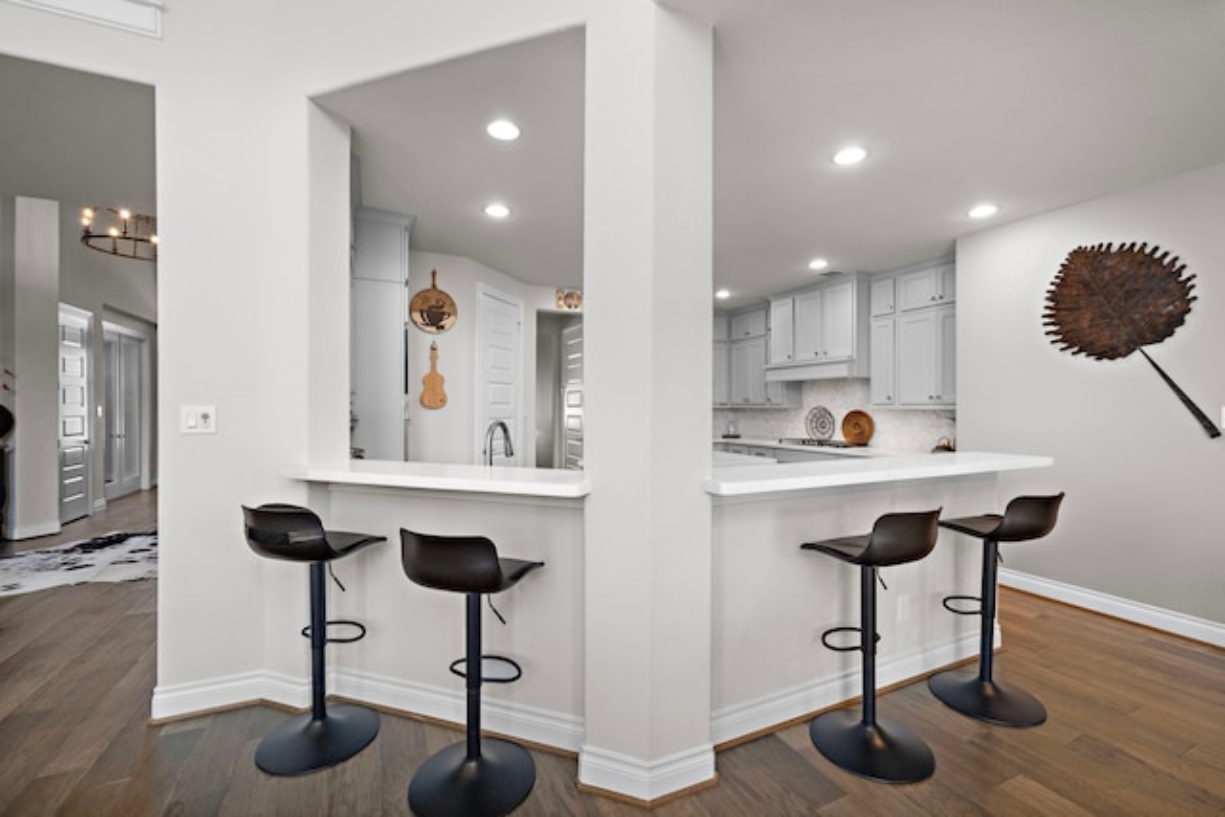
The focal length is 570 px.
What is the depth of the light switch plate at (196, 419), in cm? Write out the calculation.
Opposite edges: (180, 419), (216, 419)
Real size ≈ 14.2 cm
Size in the image = 216 - 180 = 36 px
Distance = focal length · real size / size in the image = 570 · 14.2 / 36 = 224.8 cm
